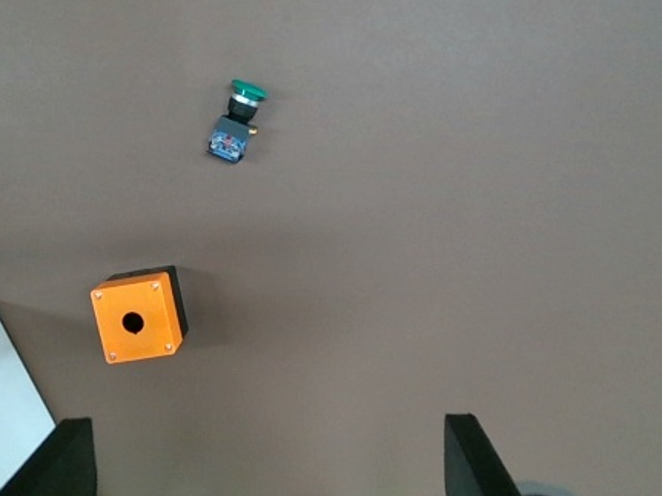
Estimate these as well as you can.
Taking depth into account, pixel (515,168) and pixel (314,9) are 0.264 m apart.
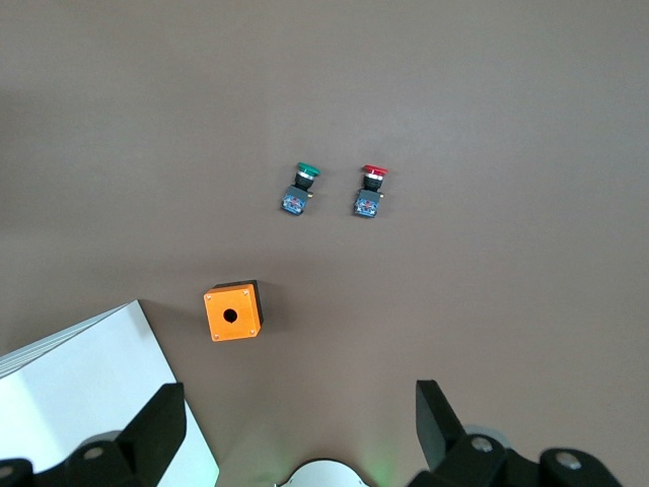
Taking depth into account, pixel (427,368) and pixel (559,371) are 0.229 m apart.
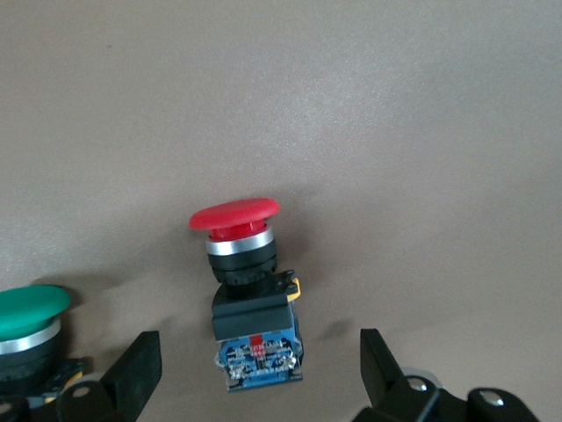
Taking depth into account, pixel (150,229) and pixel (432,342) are 0.153 m apart.
